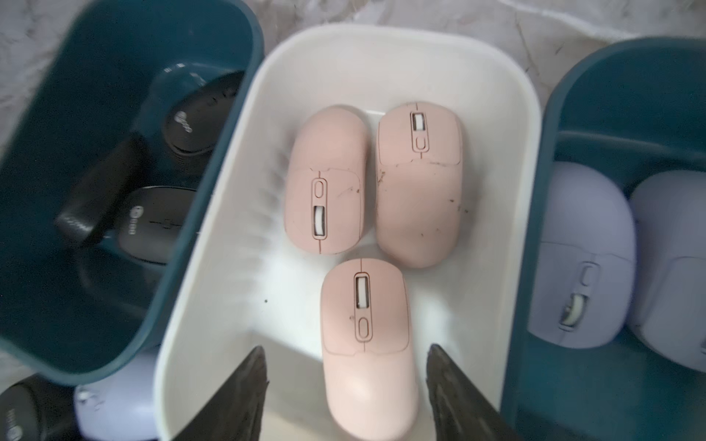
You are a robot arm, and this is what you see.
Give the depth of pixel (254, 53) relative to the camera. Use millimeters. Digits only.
155
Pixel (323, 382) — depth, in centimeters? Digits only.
17.2
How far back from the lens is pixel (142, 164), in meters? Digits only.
0.201
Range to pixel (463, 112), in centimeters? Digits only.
16.8
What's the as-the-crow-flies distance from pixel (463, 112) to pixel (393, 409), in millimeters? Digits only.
177
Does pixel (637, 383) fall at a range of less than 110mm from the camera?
No
